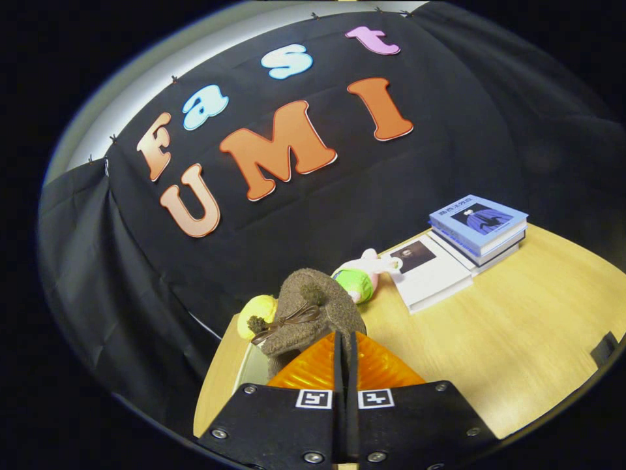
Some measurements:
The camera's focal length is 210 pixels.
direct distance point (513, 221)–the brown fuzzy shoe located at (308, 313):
46.9 cm
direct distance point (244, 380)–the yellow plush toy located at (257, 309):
33.8 cm
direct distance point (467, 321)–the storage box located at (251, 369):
40.2 cm
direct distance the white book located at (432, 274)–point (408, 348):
20.8 cm
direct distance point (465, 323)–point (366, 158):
64.5 cm
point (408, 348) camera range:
32.2 cm
